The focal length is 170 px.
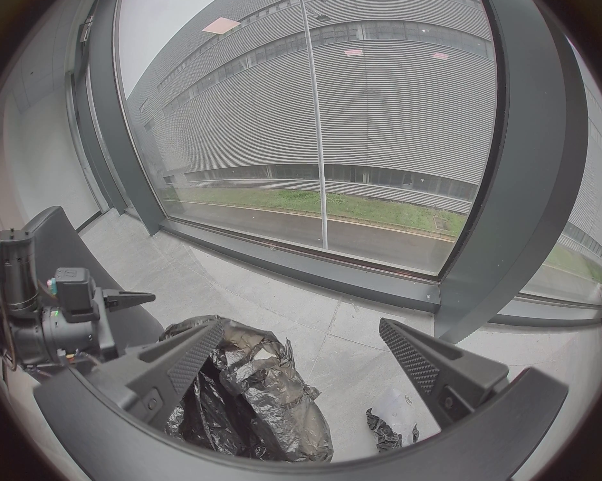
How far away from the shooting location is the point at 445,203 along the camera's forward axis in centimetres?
26.7

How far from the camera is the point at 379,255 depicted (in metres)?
0.419

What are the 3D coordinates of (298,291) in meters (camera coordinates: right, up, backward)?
(-0.006, -0.142, -0.455)

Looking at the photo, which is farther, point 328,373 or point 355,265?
point 355,265

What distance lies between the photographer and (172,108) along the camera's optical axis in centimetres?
39.4

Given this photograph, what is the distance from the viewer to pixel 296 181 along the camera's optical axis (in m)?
0.398

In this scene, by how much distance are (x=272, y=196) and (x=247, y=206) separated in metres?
0.119

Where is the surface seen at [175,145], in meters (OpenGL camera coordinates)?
(-0.480, 0.363, -0.495)

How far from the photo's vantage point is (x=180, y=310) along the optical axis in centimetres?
43.7

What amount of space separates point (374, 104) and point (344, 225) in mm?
275

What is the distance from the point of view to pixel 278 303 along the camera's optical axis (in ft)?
1.428

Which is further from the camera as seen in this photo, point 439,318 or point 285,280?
point 285,280

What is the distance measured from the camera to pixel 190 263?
602 mm

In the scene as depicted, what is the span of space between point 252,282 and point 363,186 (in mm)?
408

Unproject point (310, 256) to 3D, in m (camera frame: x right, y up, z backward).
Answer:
(0.029, -0.047, -0.487)

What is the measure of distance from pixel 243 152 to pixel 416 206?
44.2cm

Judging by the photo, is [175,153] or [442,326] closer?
[442,326]

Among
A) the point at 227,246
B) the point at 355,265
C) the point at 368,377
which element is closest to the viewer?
the point at 368,377

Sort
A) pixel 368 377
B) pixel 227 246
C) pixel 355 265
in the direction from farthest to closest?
pixel 227 246 → pixel 355 265 → pixel 368 377

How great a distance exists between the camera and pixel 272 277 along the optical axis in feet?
1.658

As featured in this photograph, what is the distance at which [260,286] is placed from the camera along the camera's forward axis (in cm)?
48.5

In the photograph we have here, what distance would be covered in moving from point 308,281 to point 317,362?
21.1cm

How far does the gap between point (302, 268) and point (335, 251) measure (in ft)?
0.360
